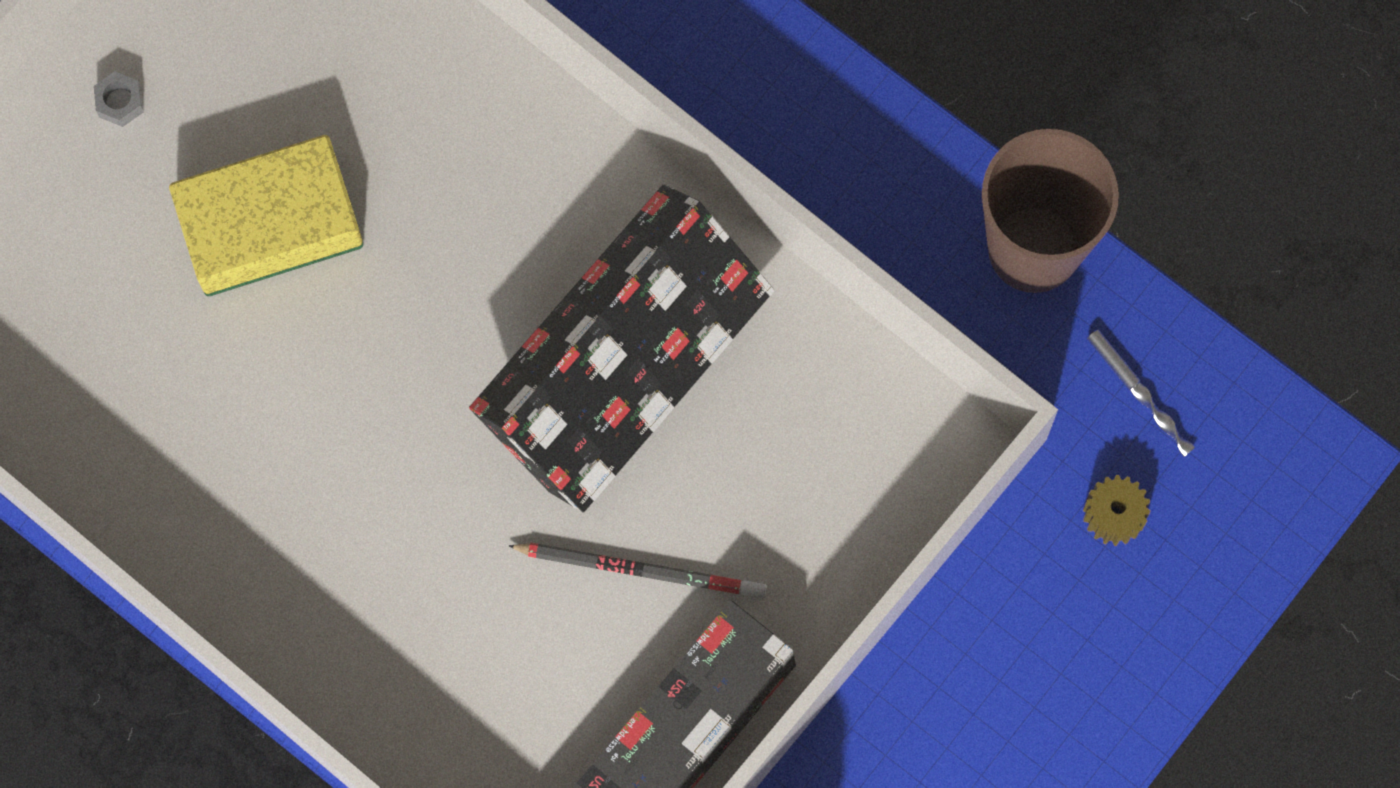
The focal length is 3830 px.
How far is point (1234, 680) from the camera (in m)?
3.017
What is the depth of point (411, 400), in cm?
216.3
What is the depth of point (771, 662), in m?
2.085
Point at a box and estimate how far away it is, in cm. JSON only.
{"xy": [622, 347], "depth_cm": 210.3}
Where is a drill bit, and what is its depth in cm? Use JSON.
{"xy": [1137, 388], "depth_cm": 216.0}
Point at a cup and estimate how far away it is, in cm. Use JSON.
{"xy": [1046, 207], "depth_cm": 218.2}
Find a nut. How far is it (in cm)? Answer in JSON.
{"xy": [111, 86], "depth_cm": 219.7}
